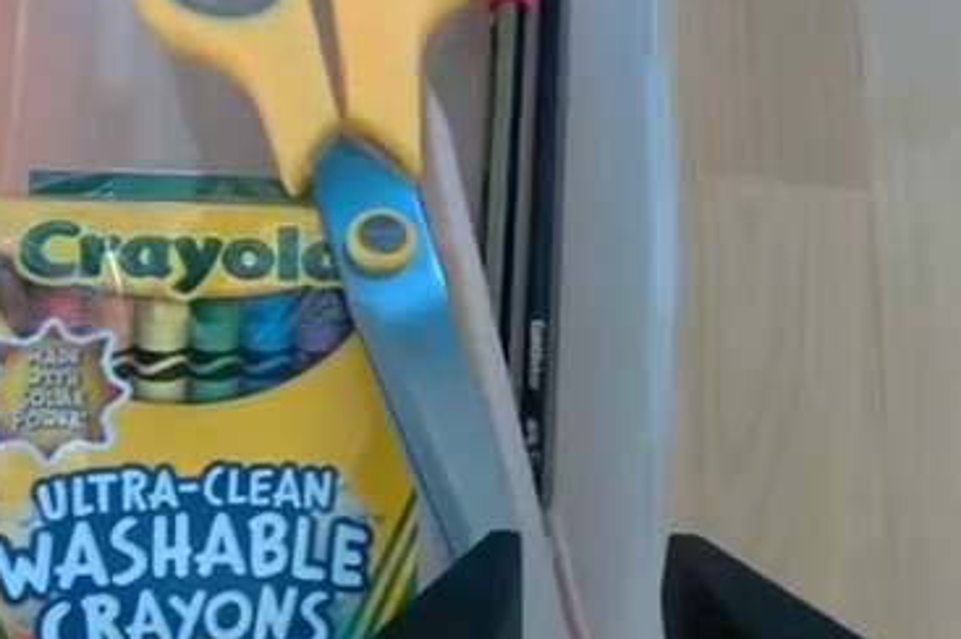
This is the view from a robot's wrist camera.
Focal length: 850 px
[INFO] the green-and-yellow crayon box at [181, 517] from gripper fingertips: 6.2 cm
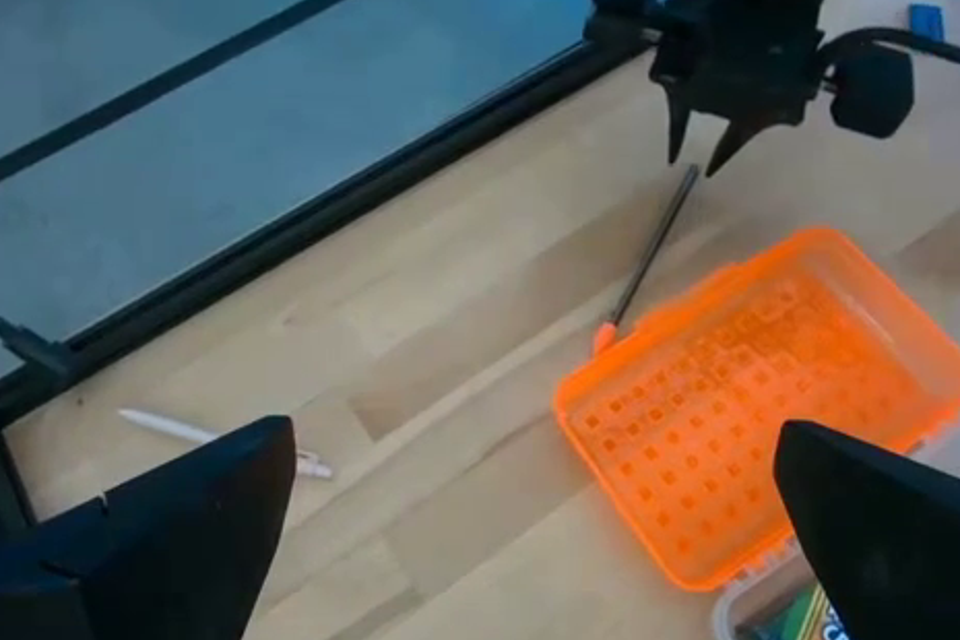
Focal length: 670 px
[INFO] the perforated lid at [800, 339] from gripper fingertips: 36.4 cm
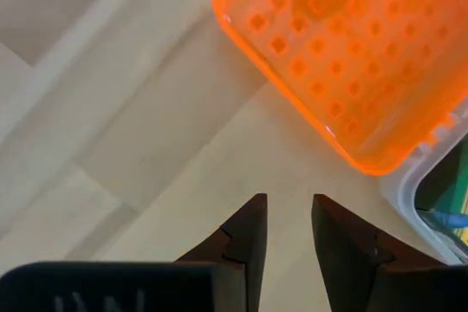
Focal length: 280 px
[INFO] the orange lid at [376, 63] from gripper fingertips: 12.2 cm
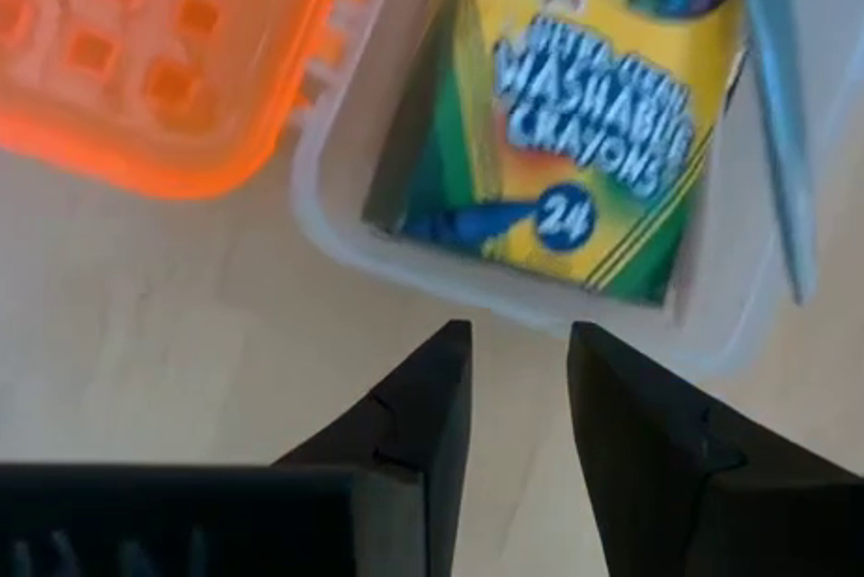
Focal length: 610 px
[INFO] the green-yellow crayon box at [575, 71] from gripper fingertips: 6.2 cm
